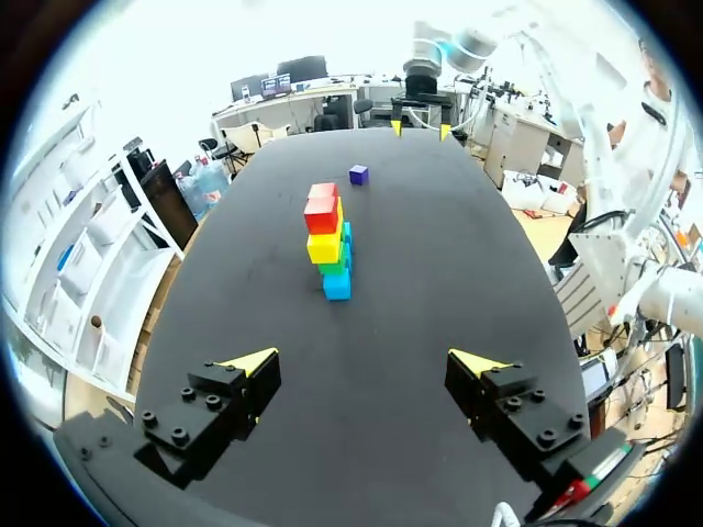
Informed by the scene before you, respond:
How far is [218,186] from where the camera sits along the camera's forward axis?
1.714 meters

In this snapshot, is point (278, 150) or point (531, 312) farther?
point (278, 150)

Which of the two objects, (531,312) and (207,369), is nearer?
(207,369)

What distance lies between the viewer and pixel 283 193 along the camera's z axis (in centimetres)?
47.6

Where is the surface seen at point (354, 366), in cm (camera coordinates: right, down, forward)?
(-0.9, 11.1, 24.7)

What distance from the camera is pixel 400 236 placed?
0.373 m

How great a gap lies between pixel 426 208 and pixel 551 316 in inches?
11.72

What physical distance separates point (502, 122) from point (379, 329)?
7.088ft

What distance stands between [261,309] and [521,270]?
1.330 feet

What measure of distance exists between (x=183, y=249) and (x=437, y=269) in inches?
78.34

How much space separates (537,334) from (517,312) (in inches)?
1.82

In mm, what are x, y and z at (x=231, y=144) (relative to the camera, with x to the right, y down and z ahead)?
(-1310, -1243, 1795)

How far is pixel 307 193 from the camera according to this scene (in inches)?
18.39

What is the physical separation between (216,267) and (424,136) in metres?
0.717

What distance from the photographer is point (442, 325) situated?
27.2 cm

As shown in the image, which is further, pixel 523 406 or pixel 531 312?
pixel 531 312

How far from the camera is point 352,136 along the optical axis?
26.61 inches

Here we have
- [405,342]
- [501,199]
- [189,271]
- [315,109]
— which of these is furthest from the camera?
[315,109]

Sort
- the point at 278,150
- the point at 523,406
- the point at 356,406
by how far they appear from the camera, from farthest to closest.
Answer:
the point at 278,150
the point at 356,406
the point at 523,406

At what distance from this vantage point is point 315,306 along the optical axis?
0.298 meters

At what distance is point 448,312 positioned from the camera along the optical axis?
0.282m

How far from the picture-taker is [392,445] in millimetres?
186

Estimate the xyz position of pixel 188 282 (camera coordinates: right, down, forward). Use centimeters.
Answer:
(-31.4, 2.5, 33.1)
